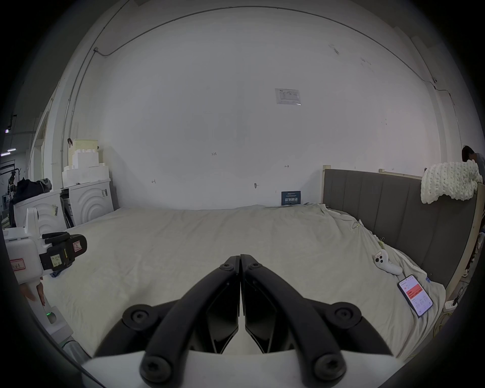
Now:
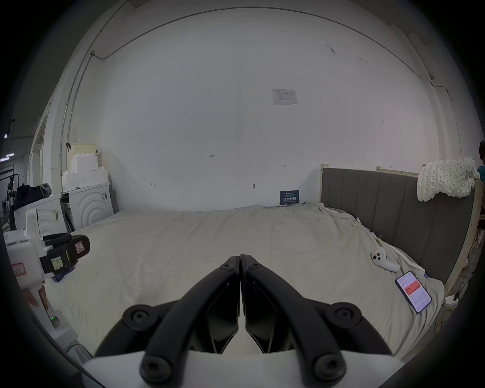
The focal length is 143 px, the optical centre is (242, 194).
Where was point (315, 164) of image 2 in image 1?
[318, 165]
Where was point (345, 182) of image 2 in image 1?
[347, 184]
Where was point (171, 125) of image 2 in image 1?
[173, 122]
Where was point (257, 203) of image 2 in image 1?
[258, 203]
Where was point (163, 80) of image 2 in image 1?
[166, 78]
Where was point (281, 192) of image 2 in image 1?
[283, 193]
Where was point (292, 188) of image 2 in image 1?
[294, 189]
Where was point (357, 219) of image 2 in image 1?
[359, 221]
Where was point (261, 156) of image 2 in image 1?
[263, 156]
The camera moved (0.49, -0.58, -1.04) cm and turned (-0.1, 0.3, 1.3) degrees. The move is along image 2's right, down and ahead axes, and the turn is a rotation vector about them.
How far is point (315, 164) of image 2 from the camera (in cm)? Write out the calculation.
Same point in image 1: (318, 165)
Lens distortion: too large to triangulate
Depth by eye: about 116.1 cm
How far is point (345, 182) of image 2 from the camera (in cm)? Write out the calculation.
Same point in image 1: (347, 184)
Lens distortion: too large to triangulate
Depth by eye: about 74.3 cm
